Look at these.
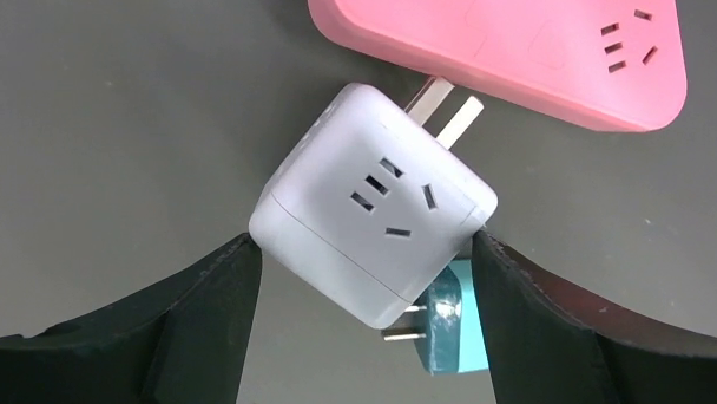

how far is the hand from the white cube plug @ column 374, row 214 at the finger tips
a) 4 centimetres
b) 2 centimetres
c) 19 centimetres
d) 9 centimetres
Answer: b)
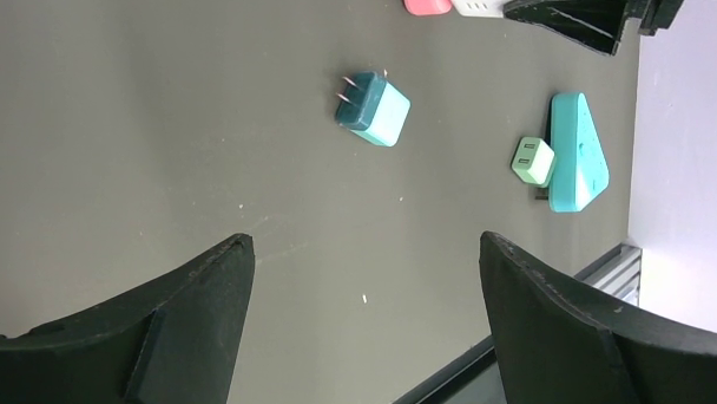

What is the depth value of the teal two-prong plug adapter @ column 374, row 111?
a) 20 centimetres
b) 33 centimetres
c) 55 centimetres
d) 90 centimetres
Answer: b)
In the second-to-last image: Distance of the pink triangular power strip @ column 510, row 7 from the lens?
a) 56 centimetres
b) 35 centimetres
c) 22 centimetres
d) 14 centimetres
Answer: d)
